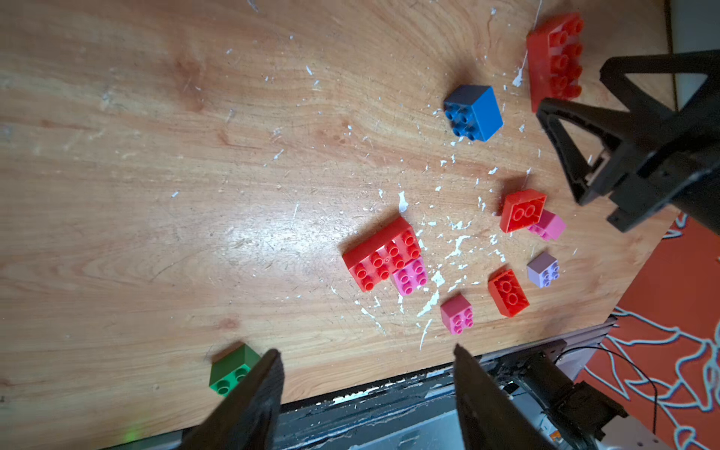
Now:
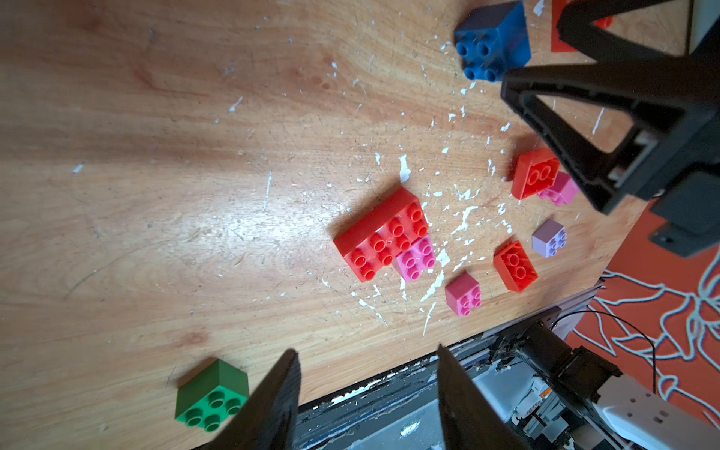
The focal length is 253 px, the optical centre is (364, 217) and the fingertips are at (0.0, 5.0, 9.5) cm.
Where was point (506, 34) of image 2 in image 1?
[479, 109]
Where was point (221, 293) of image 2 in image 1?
[253, 289]
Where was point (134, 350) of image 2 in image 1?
[187, 327]
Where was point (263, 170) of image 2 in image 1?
[293, 199]
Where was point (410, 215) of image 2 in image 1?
[404, 239]
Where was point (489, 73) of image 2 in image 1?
[469, 134]
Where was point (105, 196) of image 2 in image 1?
[187, 213]
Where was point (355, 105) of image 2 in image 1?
[363, 154]
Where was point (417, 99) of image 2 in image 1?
[414, 149]
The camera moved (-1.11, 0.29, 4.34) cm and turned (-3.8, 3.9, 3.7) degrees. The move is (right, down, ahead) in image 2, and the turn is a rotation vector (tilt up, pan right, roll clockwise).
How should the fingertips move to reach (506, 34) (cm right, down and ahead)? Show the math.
Same point in image 1: (479, 109)
Lens distortion: small
Corrected for the turn = (479, 109) rotated by (3.8, -3.9, -3.7) degrees = (454, 85)
Disparity in x = 454 - 506 = -52 px
Pixels from centre = 454 - 364 = 90 px
Depth = (focal length * move right - pixels from centre * move ahead) / disparity = (253 * (-1.11) - 90 * 4.34) / (-52) = (-280.83 - 390.6) / (-52) = -671.43 / (-52) = 12.9 cm
Right of the camera: about 7.3 cm
Down from the camera: about -8.8 cm
Offset = (right, down, depth) - fingertips = (7.3, -8.8, 12.9) - (0.0, 5.0, 9.5) = (7.3, -13.8, 3.4) cm
Between the fingers? no
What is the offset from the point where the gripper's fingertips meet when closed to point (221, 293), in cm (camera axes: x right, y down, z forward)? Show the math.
Same point in image 1: (253, 289)
Lens distortion: small
Corrected for the turn = (253, 289) rotated by (3.8, -3.9, -3.7) degrees = (238, 281)
Disparity in x = 238 - 221 = 17 px
Pixels from centre = 238 - 364 = -126 px
Depth = (focal length * move right - pixels from centre * move ahead) / disparity = (253 * (-1.11) - (-126) * 4.34) / 17 = (-280.83 - (-546.84)) / 17 = 266.01 / 17 = 15.6 cm
Right of the camera: about -8.9 cm
Down from the camera: about 4.4 cm
Offset = (right, down, depth) - fingertips = (-8.9, 4.4, 15.6) - (0.0, 5.0, 9.5) = (-8.9, -0.6, 6.1) cm
Between the fingers? no
